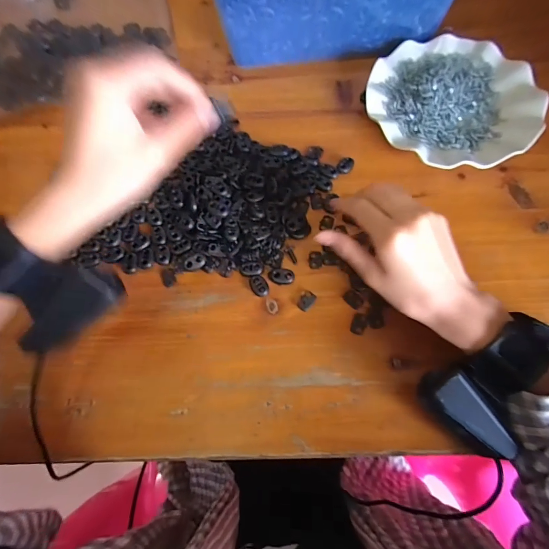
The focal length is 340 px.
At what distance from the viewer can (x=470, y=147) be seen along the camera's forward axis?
353mm

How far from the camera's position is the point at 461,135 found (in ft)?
1.19

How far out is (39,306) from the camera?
0.23 m

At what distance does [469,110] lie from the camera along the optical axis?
1.233 feet

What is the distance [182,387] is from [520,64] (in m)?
0.49

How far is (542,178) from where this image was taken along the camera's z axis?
13.66 inches

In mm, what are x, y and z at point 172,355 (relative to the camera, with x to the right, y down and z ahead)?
(-90, 71, 302)

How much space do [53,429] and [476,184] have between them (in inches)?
17.97

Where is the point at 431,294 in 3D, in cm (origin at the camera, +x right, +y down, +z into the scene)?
(11.2, 1.5, 24.1)

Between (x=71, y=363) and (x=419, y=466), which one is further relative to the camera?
(x=419, y=466)

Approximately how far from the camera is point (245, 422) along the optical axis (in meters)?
0.28

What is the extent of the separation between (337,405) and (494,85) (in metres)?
0.40

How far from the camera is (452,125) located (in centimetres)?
36.6

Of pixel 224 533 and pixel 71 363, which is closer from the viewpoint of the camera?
pixel 224 533

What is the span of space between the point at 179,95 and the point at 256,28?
0.24 metres

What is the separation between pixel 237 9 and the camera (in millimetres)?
371

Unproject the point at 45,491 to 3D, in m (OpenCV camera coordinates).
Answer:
(-0.500, 0.473, 0.754)

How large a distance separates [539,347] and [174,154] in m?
0.28

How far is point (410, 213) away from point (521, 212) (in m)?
0.18

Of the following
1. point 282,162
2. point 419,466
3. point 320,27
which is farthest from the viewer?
point 419,466

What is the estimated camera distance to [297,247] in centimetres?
33.4

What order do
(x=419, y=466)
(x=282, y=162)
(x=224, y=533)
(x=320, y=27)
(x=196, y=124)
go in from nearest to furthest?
1. (x=196, y=124)
2. (x=224, y=533)
3. (x=282, y=162)
4. (x=320, y=27)
5. (x=419, y=466)
